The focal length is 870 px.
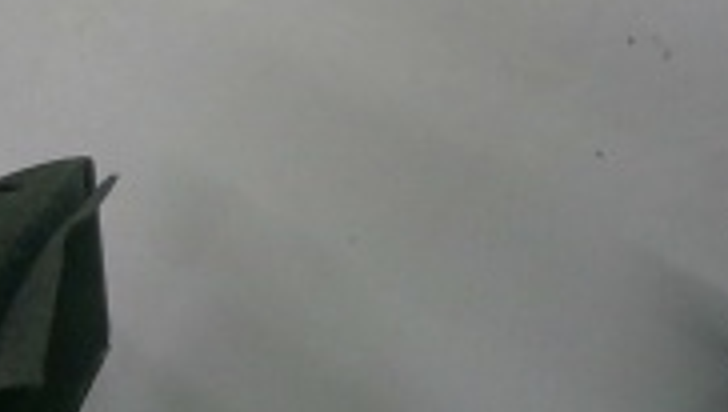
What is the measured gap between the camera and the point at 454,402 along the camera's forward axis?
0.370 feet

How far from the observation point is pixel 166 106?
13.5 centimetres

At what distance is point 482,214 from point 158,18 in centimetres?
6.4

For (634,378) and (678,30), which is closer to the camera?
(634,378)

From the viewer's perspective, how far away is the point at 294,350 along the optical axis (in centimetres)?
11.7

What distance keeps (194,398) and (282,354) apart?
0.50 inches

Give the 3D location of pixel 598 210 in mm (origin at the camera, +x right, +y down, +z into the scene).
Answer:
(33, 0, 123)

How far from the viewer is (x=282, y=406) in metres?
0.114

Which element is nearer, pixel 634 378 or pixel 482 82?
pixel 634 378

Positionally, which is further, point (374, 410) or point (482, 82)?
point (482, 82)

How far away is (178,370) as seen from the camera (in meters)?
0.117

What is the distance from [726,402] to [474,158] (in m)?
0.046

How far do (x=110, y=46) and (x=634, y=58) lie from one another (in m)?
0.084

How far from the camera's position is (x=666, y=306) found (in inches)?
4.56

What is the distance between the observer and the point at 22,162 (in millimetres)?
133

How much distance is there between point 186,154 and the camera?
0.431ft

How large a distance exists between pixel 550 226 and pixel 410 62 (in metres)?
0.034

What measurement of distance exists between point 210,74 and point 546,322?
64 mm

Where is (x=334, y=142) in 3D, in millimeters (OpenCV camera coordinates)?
(-4, -10, 130)

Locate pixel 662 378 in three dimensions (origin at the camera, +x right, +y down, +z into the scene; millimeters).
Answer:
(38, 22, 112)

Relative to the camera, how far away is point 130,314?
4.76 inches
